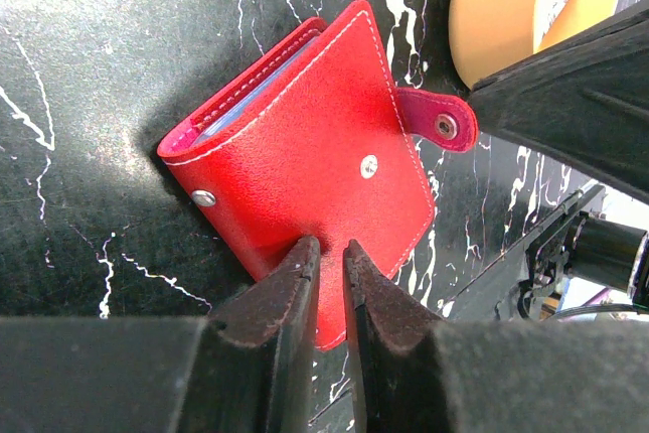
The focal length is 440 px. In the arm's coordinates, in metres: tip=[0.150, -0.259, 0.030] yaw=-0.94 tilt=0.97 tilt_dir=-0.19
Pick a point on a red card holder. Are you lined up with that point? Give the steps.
Red card holder: pixel (309, 170)
Where the gripper would land if lowered vertically: (323, 245)
Offset right in the picture ~ -0.009 m
Offset up in the picture ~ 0.028 m
Picture right, in the arm's axes = (cos(yaw), sin(yaw)) = (cos(-0.94), sin(-0.94)) = (0.590, -0.808)
Picture up, in the arm's axes = (-sin(yaw), cos(yaw)) = (0.808, 0.590)
Move = offset right * picture right + offset up * picture up = -0.009 * (0.590, -0.808) + 0.028 * (0.808, 0.590) = (0.017, 0.024) m
New position = tip + move = (0.150, -0.259) + (0.017, 0.024) = (0.167, -0.235) m
Length of the move = sqrt(0.017**2 + 0.024**2) = 0.029 m
Lined up (within 0.02 m)? 0.029 >= 0.02, so no
